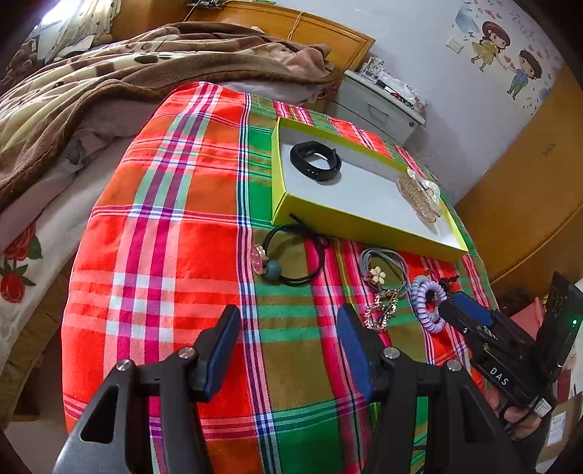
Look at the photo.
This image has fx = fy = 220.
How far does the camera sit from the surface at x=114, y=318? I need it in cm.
Approx. 9.5 cm.
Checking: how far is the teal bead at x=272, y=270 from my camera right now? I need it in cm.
Approx. 14.6 cm.
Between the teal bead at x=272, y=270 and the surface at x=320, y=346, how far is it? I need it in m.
Approx. 0.060 m.
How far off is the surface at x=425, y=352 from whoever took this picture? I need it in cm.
Approx. 16.2 cm.
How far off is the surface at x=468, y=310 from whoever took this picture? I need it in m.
Approx. 0.178 m.
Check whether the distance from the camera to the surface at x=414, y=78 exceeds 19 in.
Yes.
